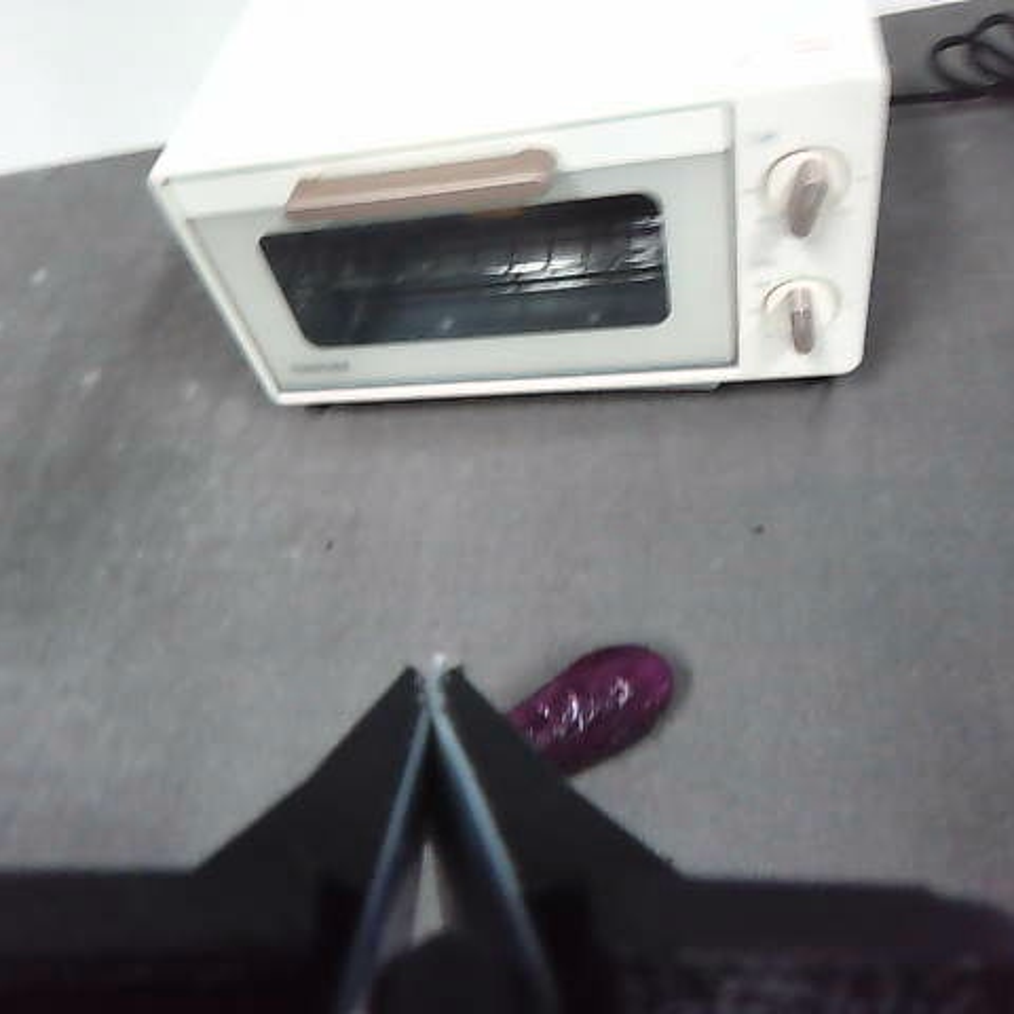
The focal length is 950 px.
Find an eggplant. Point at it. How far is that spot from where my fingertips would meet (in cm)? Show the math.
Where the fingertips would meet: pixel (447, 732), depth ≈ 12.3 cm
Eggplant: pixel (607, 698), depth ≈ 43.3 cm
Ahead = object depth - fingertip depth = 43.3 - 12.3 = 31.0 cm
Right of the fingertips ≈ 7.5 cm
Down from the fingertips ≈ 5.9 cm
Total distance = √(ahead² + right² + down²) = √(31.0² + 7.5² + 5.9²) = 32.4 cm
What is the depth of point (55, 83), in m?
0.916
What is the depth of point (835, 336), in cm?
51.5
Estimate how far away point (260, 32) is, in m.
0.573
